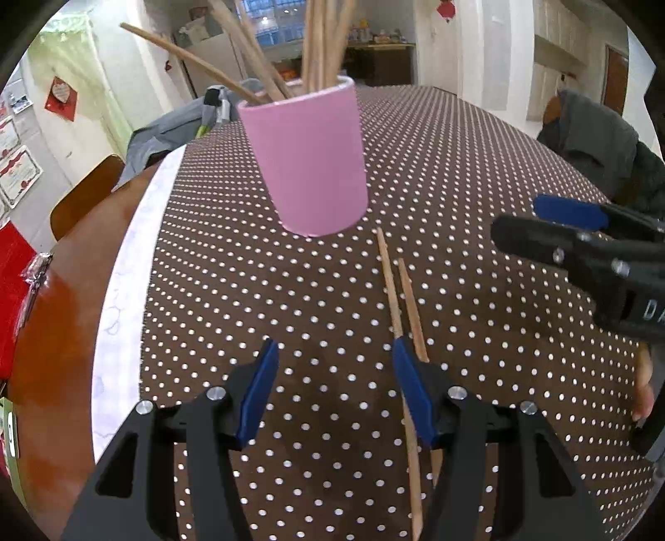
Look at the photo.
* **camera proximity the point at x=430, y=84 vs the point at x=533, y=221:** the point at x=533, y=221
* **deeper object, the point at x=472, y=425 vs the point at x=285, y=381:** the point at x=285, y=381
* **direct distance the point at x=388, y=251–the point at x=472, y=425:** 14.2 cm
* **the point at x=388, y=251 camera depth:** 18.6 cm
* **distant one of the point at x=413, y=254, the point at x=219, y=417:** the point at x=413, y=254
